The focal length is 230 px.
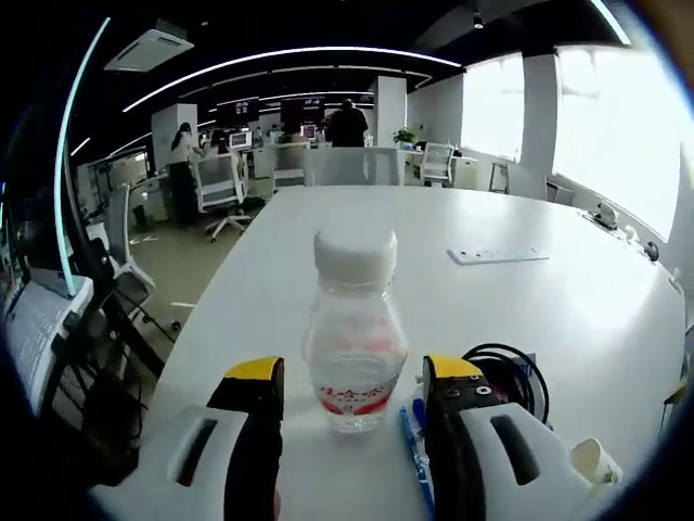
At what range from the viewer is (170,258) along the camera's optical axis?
184.6 centimetres

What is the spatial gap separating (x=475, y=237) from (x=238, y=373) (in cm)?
54.8

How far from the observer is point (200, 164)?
1.766 m

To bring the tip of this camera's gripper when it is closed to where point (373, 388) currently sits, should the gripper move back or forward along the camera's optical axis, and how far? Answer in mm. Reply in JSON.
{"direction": "back", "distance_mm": 21}

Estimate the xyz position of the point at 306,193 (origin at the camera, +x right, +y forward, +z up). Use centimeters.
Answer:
(-17.5, 80.6, 23.9)

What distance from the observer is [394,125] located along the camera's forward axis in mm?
4962

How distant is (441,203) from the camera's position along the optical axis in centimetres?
72.8

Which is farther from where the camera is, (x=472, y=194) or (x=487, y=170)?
(x=487, y=170)

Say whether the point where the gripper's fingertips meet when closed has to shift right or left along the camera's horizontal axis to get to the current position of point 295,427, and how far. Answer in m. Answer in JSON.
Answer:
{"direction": "left", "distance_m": 0.050}

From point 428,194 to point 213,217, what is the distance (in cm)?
284.0

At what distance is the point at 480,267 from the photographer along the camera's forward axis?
1.268ft

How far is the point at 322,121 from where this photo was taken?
9.095ft

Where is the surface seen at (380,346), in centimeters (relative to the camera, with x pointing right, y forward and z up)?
(1.2, 9.9, -4.0)

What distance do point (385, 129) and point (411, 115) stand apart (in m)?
1.728

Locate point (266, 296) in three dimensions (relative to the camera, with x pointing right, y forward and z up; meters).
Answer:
(-0.129, 0.316, -0.055)

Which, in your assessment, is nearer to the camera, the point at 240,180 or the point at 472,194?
the point at 472,194

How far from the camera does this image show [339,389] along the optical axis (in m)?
0.102

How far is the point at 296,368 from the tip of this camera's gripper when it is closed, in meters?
0.128

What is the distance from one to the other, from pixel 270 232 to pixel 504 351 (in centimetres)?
51.0

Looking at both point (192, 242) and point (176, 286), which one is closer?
point (176, 286)

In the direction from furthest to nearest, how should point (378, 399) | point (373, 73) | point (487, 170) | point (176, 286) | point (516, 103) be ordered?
point (373, 73) → point (487, 170) → point (516, 103) → point (176, 286) → point (378, 399)

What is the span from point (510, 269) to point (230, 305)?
49.7 cm

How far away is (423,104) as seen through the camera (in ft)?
16.637

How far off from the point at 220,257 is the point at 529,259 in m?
2.176

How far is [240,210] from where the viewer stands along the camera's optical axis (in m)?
2.395

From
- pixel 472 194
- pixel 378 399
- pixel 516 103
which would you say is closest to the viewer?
pixel 378 399

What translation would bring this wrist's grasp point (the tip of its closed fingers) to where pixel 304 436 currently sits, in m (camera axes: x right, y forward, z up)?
(-0.041, 0.028, -0.104)
